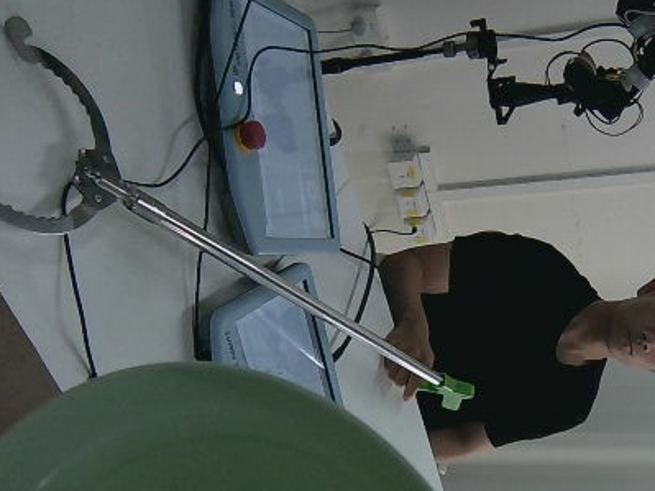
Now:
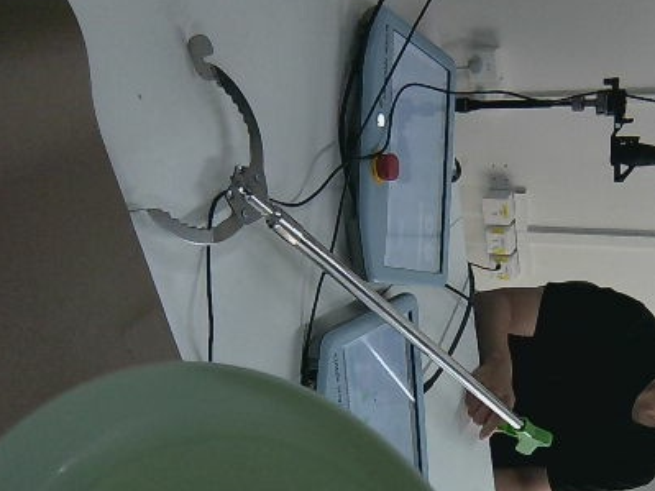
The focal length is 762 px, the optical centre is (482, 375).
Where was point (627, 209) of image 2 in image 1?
[532, 154]
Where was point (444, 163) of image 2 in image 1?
[318, 125]
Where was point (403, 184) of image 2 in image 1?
[274, 151]
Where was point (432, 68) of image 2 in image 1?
[288, 28]
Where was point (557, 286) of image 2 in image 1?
[464, 239]
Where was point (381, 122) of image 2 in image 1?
[239, 90]
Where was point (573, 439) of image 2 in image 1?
[497, 386]
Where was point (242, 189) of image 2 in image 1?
[90, 173]
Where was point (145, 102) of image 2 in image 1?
out of view
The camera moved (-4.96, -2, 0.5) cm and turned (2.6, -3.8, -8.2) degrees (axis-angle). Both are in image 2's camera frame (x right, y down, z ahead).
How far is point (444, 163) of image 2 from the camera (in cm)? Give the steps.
Match in image 1: (318, 125)
Lens distortion: small
Corrected for the turn = (318, 125) rotated by (-2.6, 3.8, 8.2) degrees = (406, 148)
Shift in x = 406 - 444 = -38 px
Pixels from centre = 406 - 482 = -76 px
Depth = (focal length * move right - pixels from centre * move ahead) / shift = (762 * (-4.96) - (-76) * 0.5) / (-38) = (-3779.52 - (-38)) / (-38) = -3741.52 / (-38) = 98.5 cm
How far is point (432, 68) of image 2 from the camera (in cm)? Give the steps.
Match in image 1: (288, 28)
Lens distortion: small
Corrected for the turn = (288, 28) rotated by (-2.6, 3.8, 8.2) degrees = (391, 53)
Shift in x = 391 - 432 = -41 px
Pixels from centre = 391 - 482 = -91 px
Depth = (focal length * move right - pixels from centre * move ahead) / shift = (762 * (-4.96) - (-91) * 0.5) / (-41) = (-3779.52 - (-45.5)) / (-41) = -3734.02 / (-41) = 91.1 cm
